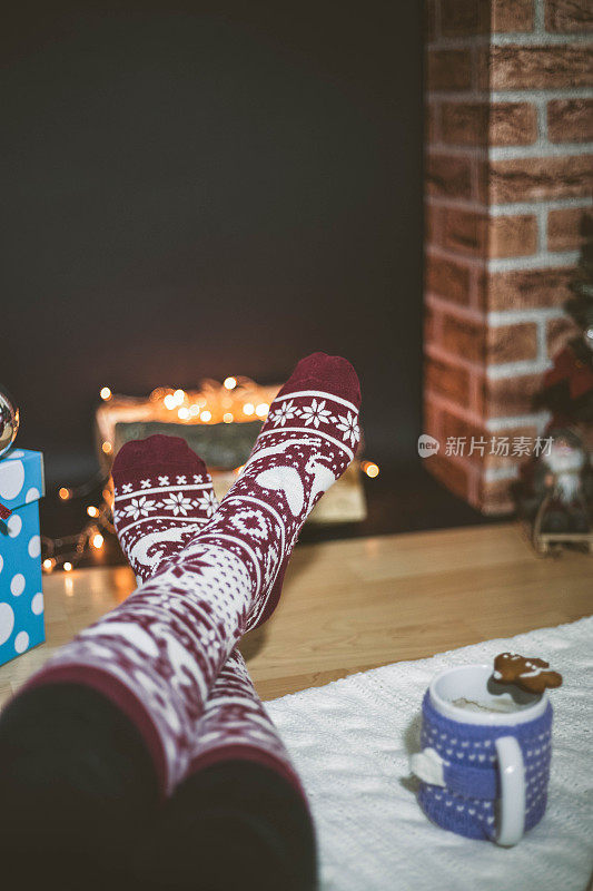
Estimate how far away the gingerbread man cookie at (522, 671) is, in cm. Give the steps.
Endpoints: (492, 668), (562, 681)
Actual size ≈ 5.3 cm
Size in pixels = sqrt((562 - 492)^2 + (681 - 668)^2) = 71 px
Focal length ≈ 920 px
Distance = focal length * actual size / size in pixels = 920 * 5.3 / 71 = 68.7 cm
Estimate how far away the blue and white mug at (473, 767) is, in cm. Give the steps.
Endpoints: (483, 665), (484, 841)
Actual size ≈ 12.7 cm
Size in pixels = sqrt((484 - 483)^2 + (841 - 665)^2) = 176 px
Distance = focal length * actual size / size in pixels = 920 * 12.7 / 176 = 66.4 cm
